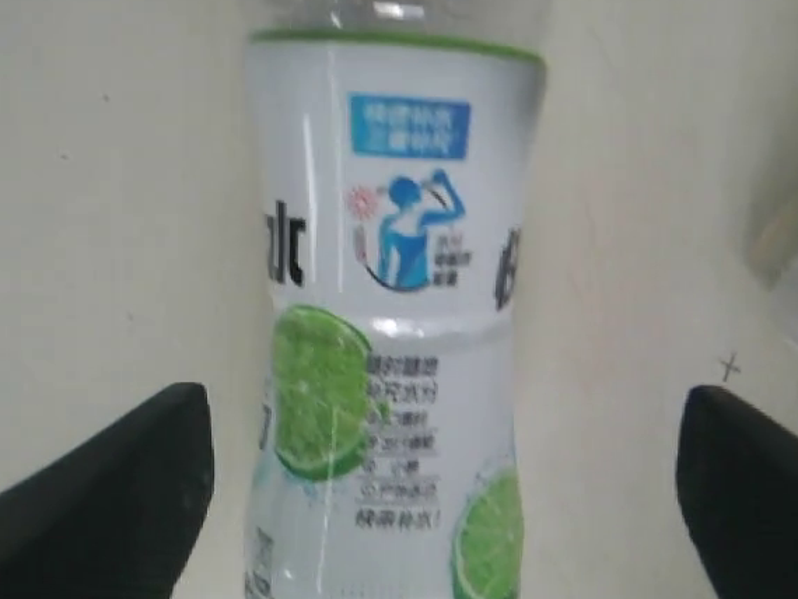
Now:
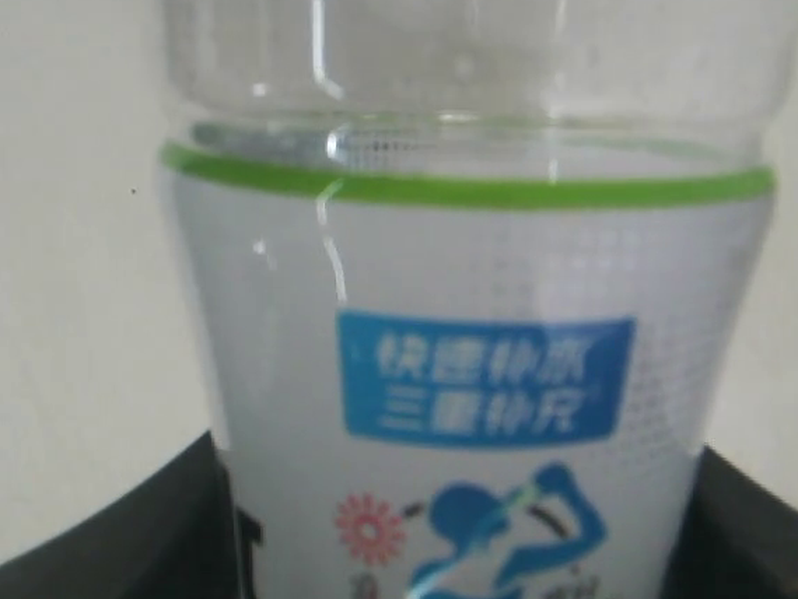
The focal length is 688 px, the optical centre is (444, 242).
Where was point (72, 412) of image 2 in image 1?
out of view
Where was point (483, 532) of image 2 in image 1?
on the gripper
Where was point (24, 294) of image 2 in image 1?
out of view
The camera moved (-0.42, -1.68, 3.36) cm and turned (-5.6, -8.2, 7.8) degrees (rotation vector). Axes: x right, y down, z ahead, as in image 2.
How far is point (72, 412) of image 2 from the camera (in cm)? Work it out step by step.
Same point in image 1: out of view, so can't triangulate
Depth by eye: about 18.0 cm
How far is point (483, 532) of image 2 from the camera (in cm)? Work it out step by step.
Same point in image 1: it moves with the camera, so can't triangulate
Depth by eye: about 7.4 cm
